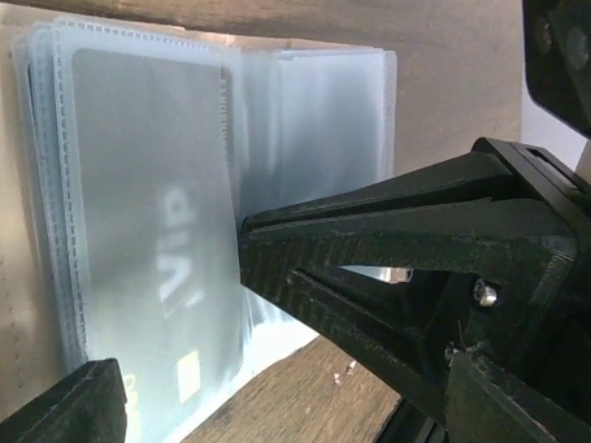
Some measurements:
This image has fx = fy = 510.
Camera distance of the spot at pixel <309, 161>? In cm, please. about 17.0 cm
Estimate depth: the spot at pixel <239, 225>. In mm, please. about 141 mm
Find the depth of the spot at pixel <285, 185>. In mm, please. about 160 mm
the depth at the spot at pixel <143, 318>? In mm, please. about 114 mm
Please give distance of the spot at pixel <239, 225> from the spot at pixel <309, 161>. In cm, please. about 4.1 cm
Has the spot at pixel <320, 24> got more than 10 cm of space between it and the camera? yep
